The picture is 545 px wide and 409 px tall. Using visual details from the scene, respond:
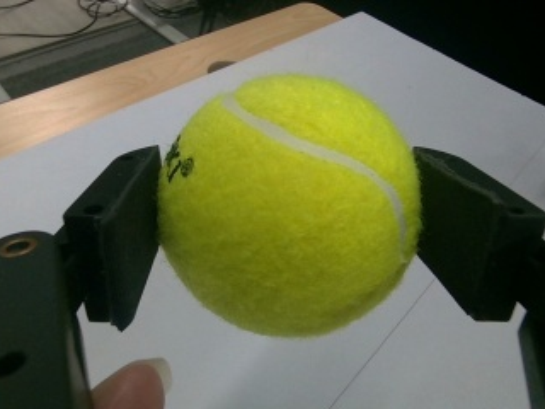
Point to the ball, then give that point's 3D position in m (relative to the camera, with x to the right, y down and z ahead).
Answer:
(286, 205), at (0.003, 0.000, 0.080)

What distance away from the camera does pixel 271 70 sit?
42.2cm

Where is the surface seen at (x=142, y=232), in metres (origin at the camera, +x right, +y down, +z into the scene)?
(-0.032, 0.007, 0.090)

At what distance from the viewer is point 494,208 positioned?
0.258 ft

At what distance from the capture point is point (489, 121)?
0.42m

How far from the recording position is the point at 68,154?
0.30 metres

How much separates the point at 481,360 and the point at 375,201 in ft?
0.72

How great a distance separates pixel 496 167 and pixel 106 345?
37.5 cm

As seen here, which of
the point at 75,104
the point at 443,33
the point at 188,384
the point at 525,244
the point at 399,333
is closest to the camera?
the point at 525,244

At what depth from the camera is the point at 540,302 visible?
0.245 feet

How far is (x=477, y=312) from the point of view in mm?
86

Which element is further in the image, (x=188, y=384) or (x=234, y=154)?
(x=188, y=384)

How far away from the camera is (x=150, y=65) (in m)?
0.44

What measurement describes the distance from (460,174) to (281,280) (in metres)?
0.05

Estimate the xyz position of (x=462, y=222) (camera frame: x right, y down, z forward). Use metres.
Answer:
(0.045, 0.004, 0.088)

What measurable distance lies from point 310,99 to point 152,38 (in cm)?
191.5

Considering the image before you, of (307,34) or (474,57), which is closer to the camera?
(307,34)

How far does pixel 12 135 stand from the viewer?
33.8cm
